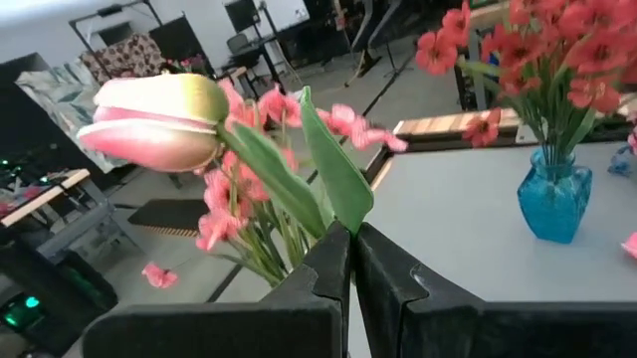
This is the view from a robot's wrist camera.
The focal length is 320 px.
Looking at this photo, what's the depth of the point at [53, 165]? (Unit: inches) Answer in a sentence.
The point at [53, 165] lies at roughly 102.2 inches from the camera.
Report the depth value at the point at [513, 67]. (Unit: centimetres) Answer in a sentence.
Along the camera's viewing axis, the point at [513, 67] is 25.8 centimetres out.
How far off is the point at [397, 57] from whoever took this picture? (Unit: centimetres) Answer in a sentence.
The distance from the camera to the point at [397, 57] is 425.7 centimetres.
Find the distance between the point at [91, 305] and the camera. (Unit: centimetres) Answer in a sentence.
The point at [91, 305] is at a depth of 210.8 centimetres.
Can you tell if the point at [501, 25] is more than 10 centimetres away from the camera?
yes
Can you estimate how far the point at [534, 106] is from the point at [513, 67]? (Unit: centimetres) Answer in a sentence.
The direct distance between the point at [513, 67] and the point at [534, 106] works out to 6.5 centimetres.
